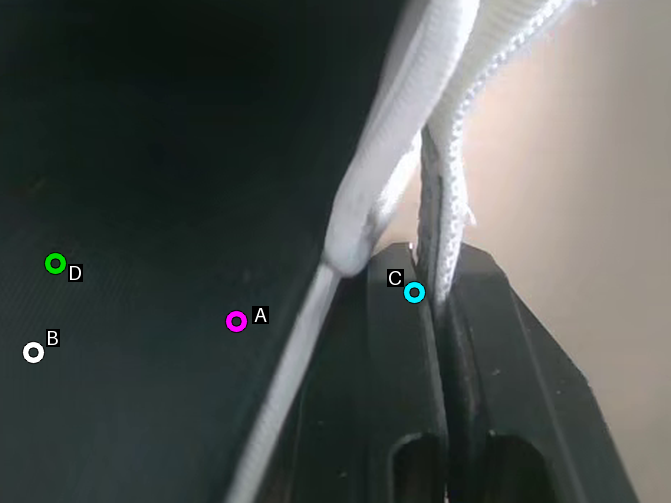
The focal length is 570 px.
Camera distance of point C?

The camera is 7.5 cm from point C.

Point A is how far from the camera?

About 7.9 cm.

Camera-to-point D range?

Depth: 8.3 cm.

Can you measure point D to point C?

Estimated: 5.1 cm.

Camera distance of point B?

About 7.6 cm.

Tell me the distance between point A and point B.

About 2.6 cm, straight-line.

